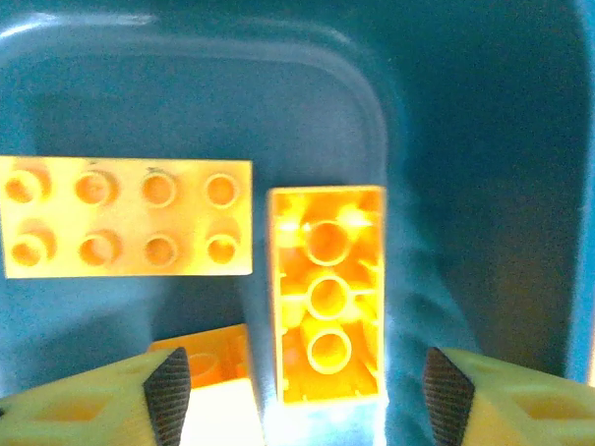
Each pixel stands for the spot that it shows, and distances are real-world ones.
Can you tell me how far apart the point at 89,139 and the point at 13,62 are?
26 mm

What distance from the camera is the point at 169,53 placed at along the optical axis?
0.365 ft

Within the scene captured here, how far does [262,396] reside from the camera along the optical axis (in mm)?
136

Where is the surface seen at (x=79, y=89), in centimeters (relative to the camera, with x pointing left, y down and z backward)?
(6.3, -3.8, -11.1)

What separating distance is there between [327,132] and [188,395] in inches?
3.39

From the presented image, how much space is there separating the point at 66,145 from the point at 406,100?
10.2 centimetres

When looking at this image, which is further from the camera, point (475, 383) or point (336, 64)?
point (336, 64)

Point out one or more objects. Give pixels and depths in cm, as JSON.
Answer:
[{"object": "eight-stud yellow-orange brick", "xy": [123, 231], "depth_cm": 10.3}]

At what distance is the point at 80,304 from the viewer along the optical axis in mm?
122

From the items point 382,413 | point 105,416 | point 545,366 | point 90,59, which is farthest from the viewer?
point 382,413

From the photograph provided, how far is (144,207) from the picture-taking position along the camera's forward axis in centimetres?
10.3

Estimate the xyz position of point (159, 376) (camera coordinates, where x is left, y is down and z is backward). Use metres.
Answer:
(0.028, 0.032, -0.079)

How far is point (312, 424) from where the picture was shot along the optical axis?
143mm

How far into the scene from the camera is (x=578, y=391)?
2.63 inches

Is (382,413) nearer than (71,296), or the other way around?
(71,296)

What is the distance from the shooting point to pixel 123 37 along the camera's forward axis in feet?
0.349

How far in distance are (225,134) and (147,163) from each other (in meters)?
0.028

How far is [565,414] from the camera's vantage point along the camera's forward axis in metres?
0.066
